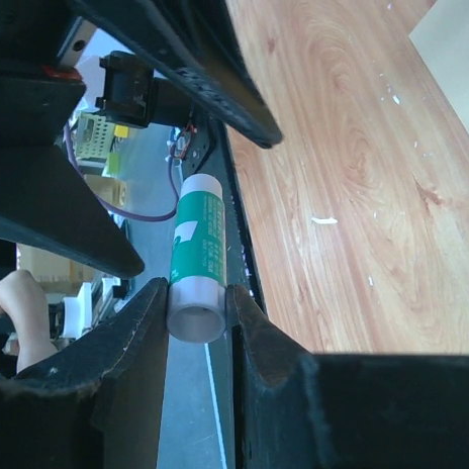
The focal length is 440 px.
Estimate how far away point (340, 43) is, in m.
0.350
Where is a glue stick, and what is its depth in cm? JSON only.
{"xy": [196, 292], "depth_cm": 13.0}
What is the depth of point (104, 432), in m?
0.065
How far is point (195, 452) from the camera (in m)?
0.554
